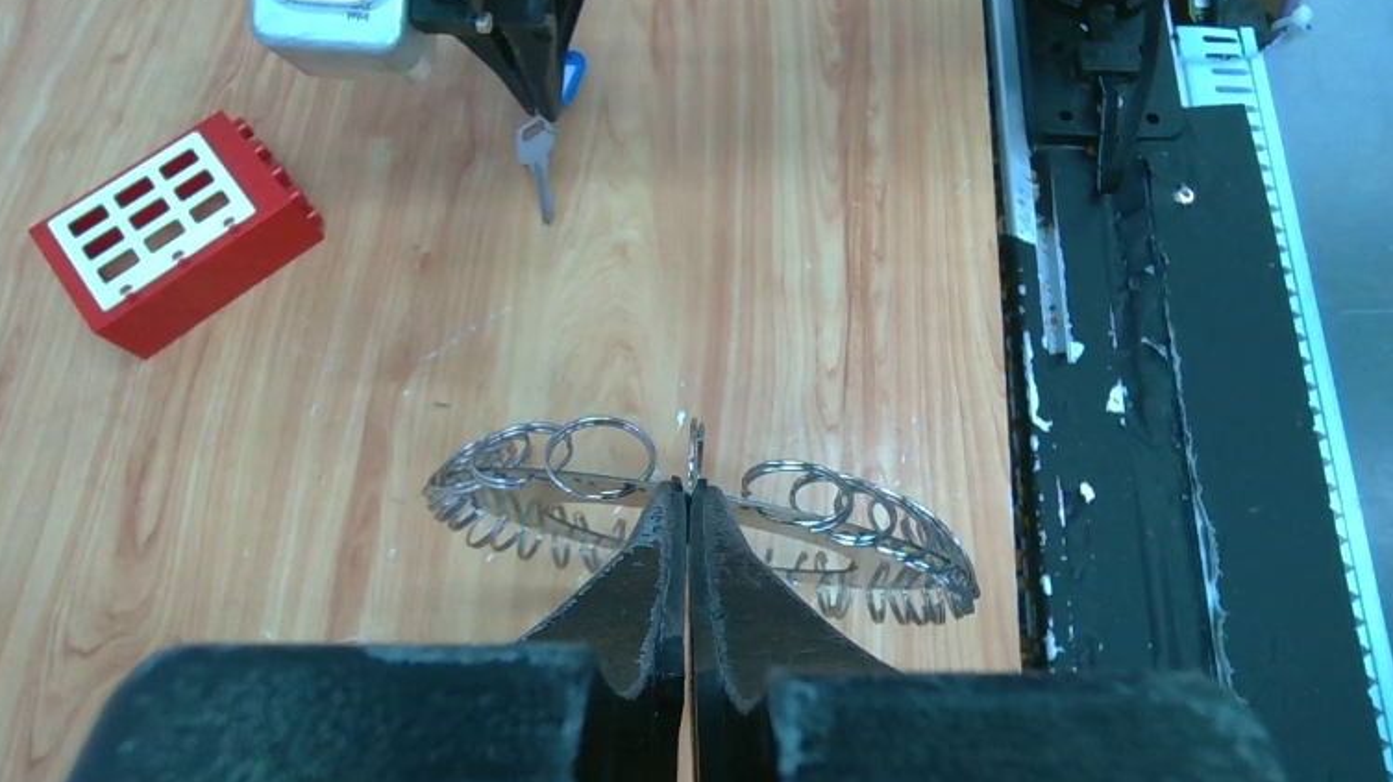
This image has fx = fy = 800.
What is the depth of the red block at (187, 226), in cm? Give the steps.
Physical span ~ 10.0 cm
Edge pixels: (74, 303), (280, 165)
Apparent span = sqrt((280 - 74)**2 + (303 - 165)**2) = 248 px
Distance from the camera = focal length * physical span / apparent span = 800 * 10.0 / 248 = 32.3 cm
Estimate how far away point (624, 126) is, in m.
0.39
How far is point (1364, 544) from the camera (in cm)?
31.4
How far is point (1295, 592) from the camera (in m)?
0.31
